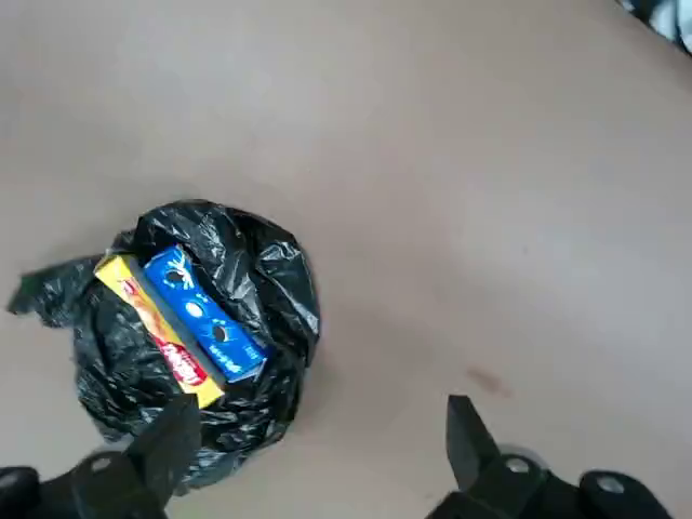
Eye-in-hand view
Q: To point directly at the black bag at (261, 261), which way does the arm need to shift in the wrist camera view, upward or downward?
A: up
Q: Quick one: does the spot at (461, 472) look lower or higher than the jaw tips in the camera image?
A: lower
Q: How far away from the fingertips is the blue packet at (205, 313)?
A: 381 mm
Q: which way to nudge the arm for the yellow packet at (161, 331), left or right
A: left
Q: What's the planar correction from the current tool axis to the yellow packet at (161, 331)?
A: 207 mm to the left; 63 mm down
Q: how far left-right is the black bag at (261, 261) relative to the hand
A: 101 mm to the left
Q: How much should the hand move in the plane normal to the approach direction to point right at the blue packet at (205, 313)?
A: 167 mm to the left; 50 mm down
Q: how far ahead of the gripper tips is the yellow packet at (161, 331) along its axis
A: 306 mm
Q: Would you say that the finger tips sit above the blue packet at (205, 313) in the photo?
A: no
